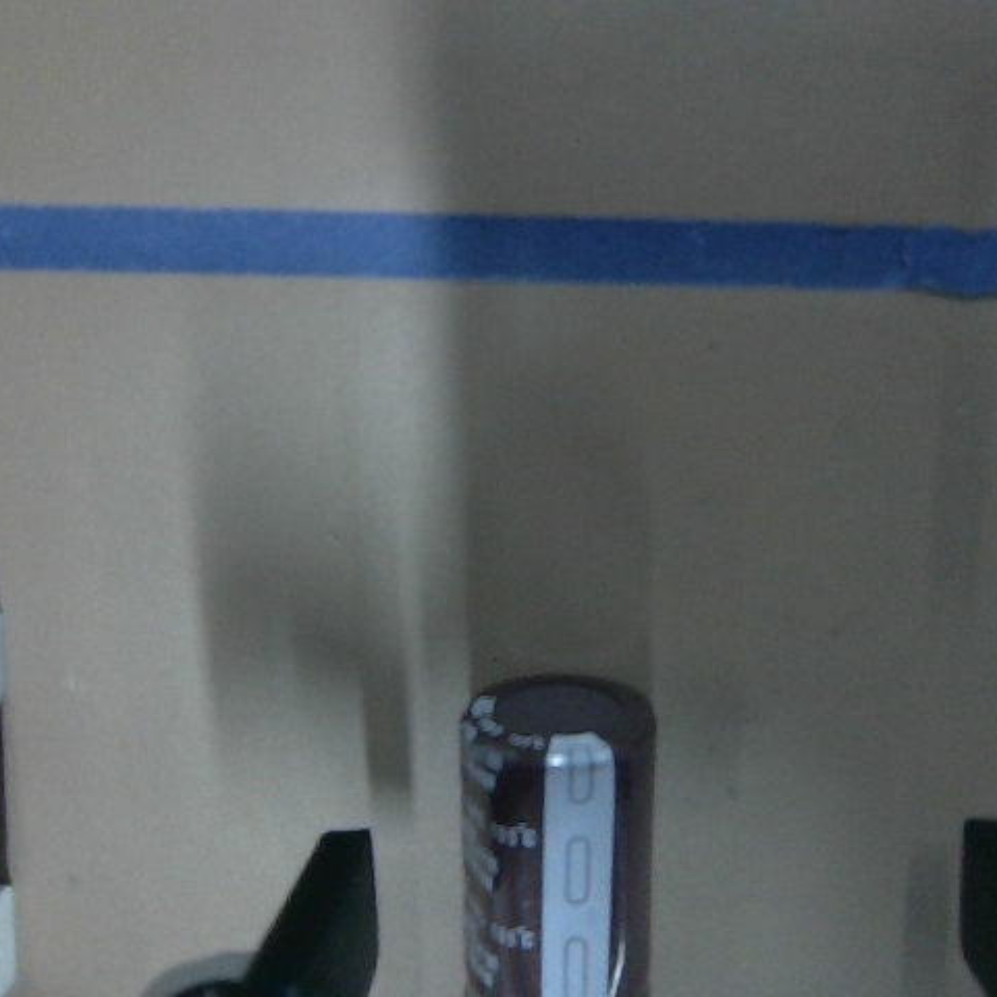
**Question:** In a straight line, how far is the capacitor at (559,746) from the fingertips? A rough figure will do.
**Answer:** Looks like 4cm.

